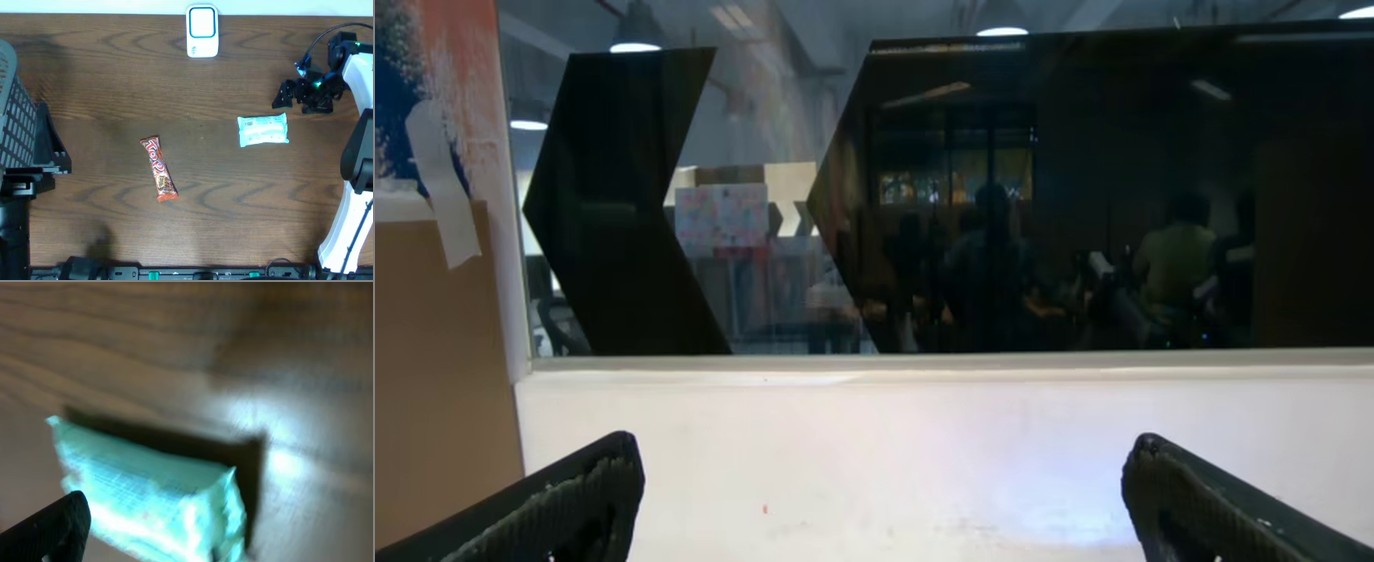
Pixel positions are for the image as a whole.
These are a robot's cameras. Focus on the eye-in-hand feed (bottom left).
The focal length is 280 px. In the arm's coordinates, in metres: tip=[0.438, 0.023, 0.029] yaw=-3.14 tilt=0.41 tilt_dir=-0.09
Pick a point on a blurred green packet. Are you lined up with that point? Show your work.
Blurred green packet: at (153, 498)
Going straight down, the gripper lands at: (261, 447)
Offset right in the image ≈ -0.039 m
Offset up in the image ≈ -0.019 m
Image right, in the arm's axes = (cos(yaw), sin(yaw)) = (cos(-3.14), sin(-3.14)) = (-1.000, -0.002)
Image up, in the arm's axes = (-sin(yaw), cos(yaw)) = (0.002, -1.000)
Move = offset right · image right + offset up · image up = -0.039 · (-1.000, -0.002) + (-0.019) · (0.002, -1.000) = (0.039, 0.019) m
New position = tip + move = (0.438, 0.023) + (0.039, 0.019) = (0.477, 0.042) m
Length of the move = √(0.039² + 0.019²) = 0.043 m
Lined up (within 0.02 m)? 0.043 ≥ 0.02, so no
